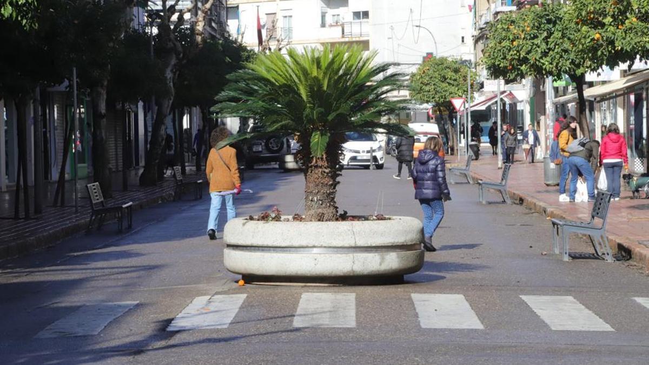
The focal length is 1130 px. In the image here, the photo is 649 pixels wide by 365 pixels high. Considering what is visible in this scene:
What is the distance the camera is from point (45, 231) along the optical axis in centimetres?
1806

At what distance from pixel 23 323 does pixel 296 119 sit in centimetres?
358

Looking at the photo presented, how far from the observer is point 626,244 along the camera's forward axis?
14734 millimetres

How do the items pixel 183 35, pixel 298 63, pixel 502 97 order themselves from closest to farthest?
pixel 298 63
pixel 183 35
pixel 502 97

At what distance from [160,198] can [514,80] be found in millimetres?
9594

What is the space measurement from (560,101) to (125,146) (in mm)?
15280

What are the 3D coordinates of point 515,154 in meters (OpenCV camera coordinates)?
(10.78, -1.59, 63.91)

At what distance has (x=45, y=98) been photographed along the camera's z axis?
1473 inches

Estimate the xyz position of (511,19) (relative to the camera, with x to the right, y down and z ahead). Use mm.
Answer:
(4672, -4070, 28328)

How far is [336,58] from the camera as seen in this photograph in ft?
37.8

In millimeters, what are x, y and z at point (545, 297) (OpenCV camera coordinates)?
(2115, 1100, 10820)

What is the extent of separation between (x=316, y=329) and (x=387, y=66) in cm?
425

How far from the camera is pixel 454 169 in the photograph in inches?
1325

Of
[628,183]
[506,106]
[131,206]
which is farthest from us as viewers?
[506,106]

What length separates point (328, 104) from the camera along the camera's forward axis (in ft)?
38.0

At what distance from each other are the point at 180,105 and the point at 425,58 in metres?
34.5

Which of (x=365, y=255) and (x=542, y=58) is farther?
(x=542, y=58)

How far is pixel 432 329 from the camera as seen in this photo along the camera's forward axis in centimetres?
881

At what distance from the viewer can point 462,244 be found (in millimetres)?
16469

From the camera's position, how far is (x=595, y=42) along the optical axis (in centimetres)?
1983

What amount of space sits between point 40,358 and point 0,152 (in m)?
25.2

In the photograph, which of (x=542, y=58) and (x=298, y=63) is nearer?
(x=298, y=63)

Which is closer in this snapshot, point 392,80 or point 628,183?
point 392,80
